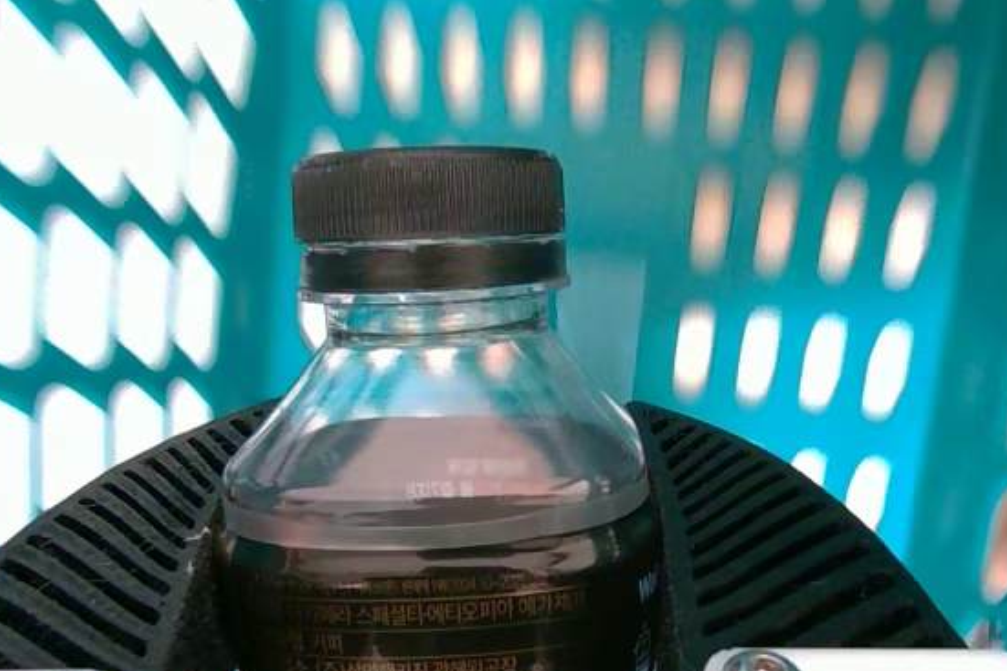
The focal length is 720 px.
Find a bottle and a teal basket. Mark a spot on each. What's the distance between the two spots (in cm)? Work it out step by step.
Bottle: at (437, 549), depth ≈ 8.4 cm
Teal basket: at (826, 192), depth ≈ 19.2 cm
Gap across the image ≈ 12.3 cm
Depth gap = 19.2 − 8.4 = 10.8 cm
Straight-line distance = √(gap across the image² + depth gap²) = √(12.3² + 10.8²) = 16.4 cm
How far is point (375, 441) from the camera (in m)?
0.09
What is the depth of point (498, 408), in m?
0.09
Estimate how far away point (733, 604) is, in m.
0.08
